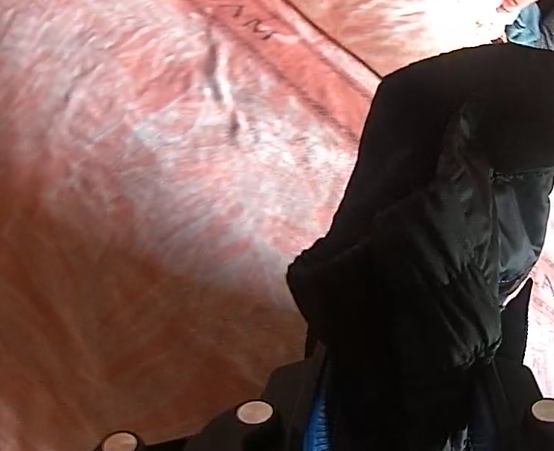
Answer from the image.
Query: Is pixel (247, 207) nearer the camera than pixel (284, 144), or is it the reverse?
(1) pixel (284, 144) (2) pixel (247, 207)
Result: 2
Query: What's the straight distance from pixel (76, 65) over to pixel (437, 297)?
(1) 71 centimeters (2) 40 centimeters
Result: 2
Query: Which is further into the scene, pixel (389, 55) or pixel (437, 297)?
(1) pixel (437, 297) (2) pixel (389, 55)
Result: 2
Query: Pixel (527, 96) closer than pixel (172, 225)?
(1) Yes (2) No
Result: 1
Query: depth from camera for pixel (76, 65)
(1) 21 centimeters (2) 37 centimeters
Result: 2
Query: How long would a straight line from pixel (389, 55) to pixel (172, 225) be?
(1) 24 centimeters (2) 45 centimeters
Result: 2
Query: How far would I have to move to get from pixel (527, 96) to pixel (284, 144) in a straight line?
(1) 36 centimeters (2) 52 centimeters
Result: 1
